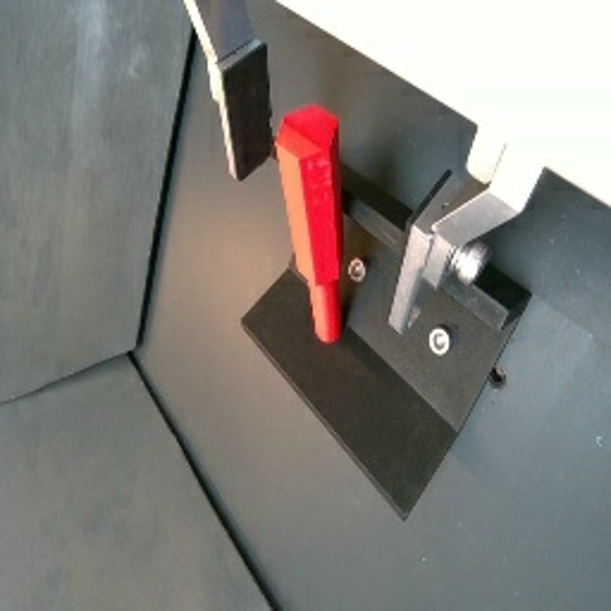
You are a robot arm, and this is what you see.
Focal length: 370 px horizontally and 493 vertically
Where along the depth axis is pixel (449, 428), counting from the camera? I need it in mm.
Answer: Roughly 176 millimeters.
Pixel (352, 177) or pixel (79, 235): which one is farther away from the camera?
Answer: The more distant is pixel (79, 235).
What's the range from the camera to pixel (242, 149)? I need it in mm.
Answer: Looks like 158 millimeters.
